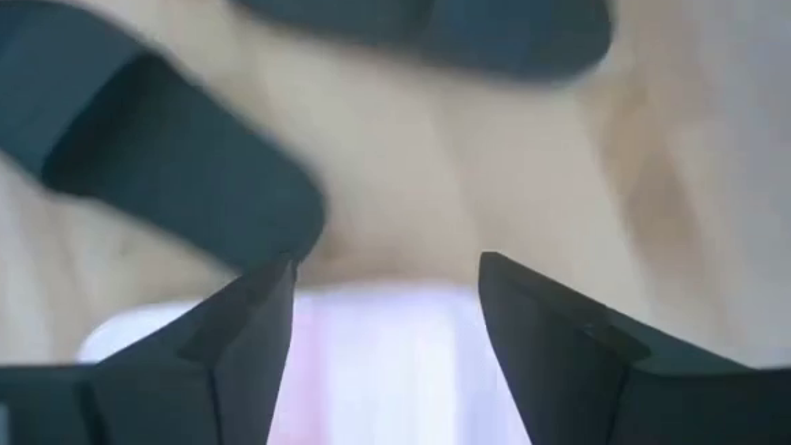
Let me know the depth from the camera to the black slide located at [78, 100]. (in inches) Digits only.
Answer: 9.4
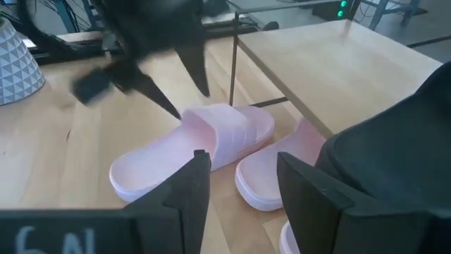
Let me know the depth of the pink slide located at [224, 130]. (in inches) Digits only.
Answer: 12.4
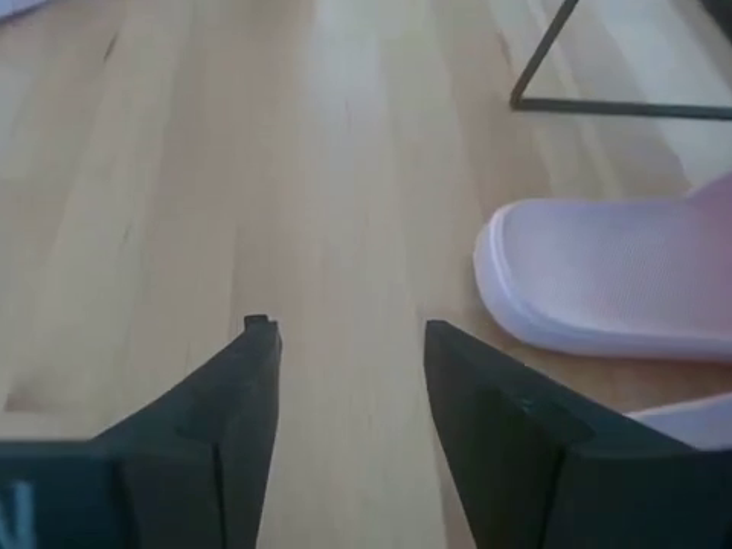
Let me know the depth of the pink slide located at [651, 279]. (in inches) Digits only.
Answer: 9.9
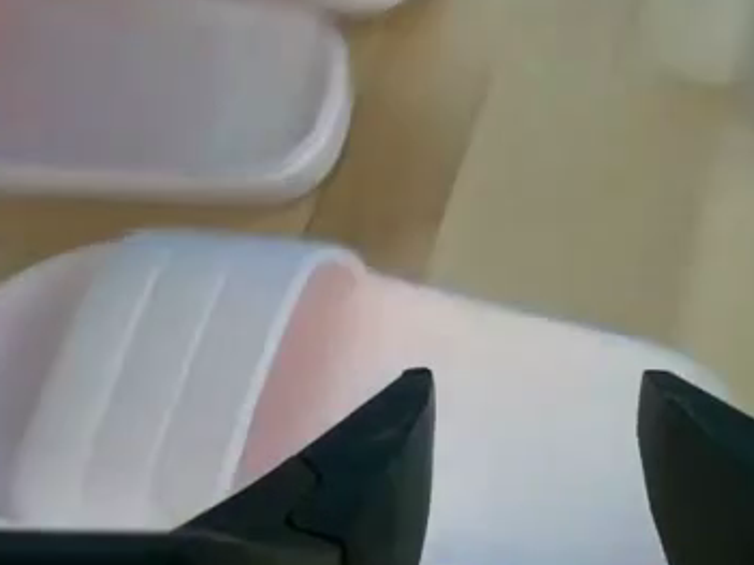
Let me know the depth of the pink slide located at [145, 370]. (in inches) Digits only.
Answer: 8.2
